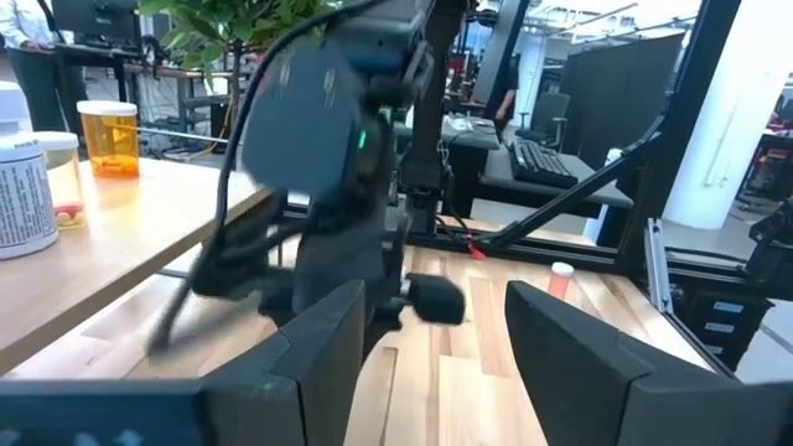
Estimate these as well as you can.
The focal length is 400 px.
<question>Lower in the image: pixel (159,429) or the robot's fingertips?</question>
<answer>Pixel (159,429)</answer>
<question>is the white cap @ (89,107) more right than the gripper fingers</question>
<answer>No</answer>
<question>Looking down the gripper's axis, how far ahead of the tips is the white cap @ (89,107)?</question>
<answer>11 in</answer>
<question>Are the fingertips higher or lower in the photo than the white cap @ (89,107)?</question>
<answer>Lower</answer>
